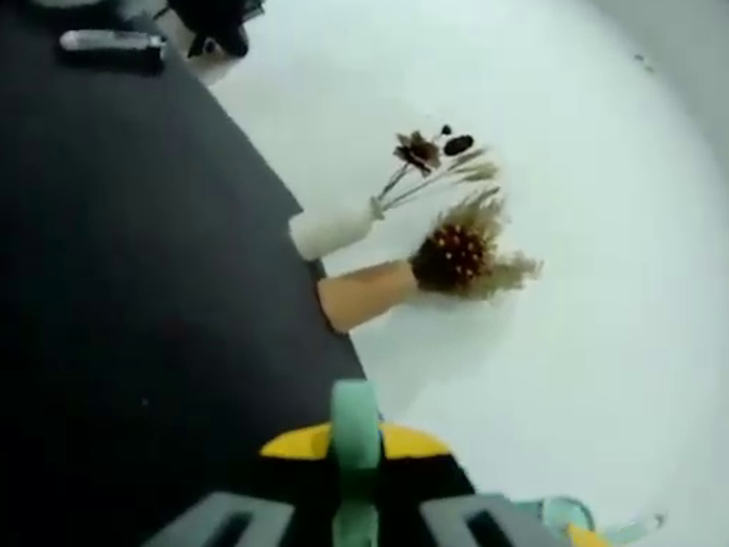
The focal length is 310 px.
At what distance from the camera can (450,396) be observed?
53.1 cm

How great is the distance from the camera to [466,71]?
0.651m

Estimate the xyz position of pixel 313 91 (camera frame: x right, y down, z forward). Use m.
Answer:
(-0.131, -0.479, 0.683)

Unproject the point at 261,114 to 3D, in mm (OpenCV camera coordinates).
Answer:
(-269, -422, 688)

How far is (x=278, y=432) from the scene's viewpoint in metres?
0.164

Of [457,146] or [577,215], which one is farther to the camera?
[577,215]

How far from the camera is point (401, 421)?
1.751 feet

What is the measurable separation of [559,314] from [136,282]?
2.184 ft

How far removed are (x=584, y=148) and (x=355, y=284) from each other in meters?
0.693

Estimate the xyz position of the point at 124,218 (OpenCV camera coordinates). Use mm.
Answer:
(-105, -25, 100)

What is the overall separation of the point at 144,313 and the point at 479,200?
519 millimetres

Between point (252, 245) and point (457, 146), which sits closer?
point (252, 245)

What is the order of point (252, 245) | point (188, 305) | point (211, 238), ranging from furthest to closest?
point (252, 245) → point (211, 238) → point (188, 305)

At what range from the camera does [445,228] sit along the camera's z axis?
43.0 cm

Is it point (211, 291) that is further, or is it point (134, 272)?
point (211, 291)

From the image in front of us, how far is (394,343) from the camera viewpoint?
0.562 meters

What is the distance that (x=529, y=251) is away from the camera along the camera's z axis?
1.841 feet

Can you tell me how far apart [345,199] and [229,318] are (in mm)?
311

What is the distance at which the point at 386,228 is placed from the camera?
601 mm

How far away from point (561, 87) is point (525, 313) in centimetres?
68.1

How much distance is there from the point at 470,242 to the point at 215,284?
34.4 centimetres

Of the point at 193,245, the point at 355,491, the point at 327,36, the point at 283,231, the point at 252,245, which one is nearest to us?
the point at 355,491

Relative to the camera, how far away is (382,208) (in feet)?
1.491
